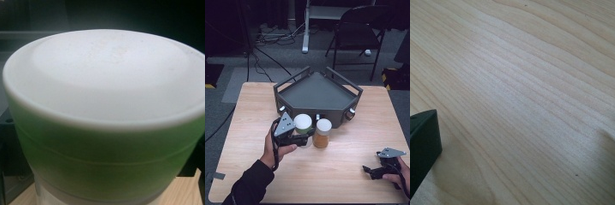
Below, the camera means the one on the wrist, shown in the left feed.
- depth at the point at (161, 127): 48mm
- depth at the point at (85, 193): 62mm
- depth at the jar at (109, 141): 47mm
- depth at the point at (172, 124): 49mm
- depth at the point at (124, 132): 46mm
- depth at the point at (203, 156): 77mm
